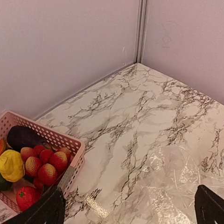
Depth-wise, how much farther is point (69,49) than the pink basket at (41,130)? 4.5 inches
which is deeper point (158,208) or point (180,37) Point (180,37)
Point (141,129) or point (188,87), which one's closer? Point (141,129)
